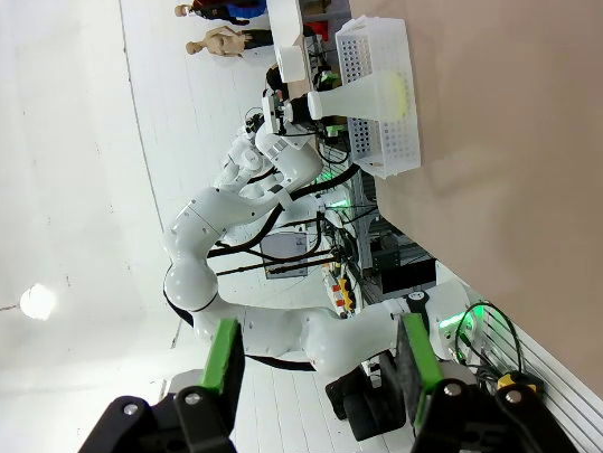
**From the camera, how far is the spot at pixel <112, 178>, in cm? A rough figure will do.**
395 cm

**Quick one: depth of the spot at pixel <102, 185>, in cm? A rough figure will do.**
394 cm

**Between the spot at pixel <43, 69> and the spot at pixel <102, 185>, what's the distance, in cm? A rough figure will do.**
143 cm

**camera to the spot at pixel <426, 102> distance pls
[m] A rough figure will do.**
0.62 m

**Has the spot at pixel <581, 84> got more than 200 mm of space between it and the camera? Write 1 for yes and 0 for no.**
1

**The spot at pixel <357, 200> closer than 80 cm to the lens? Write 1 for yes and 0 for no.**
0

